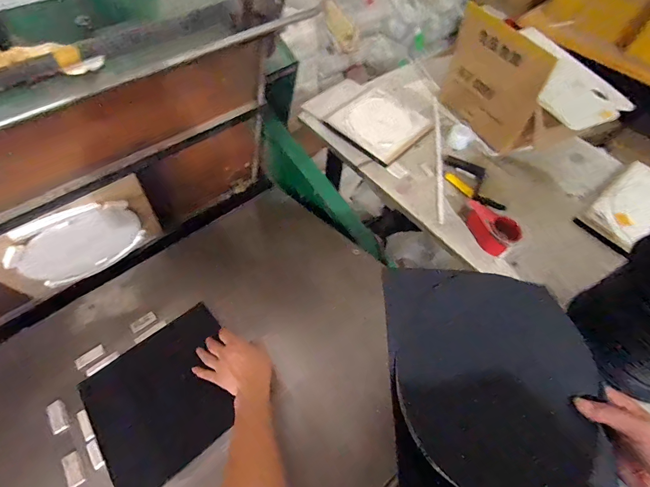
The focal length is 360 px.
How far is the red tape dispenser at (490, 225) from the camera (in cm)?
93.9
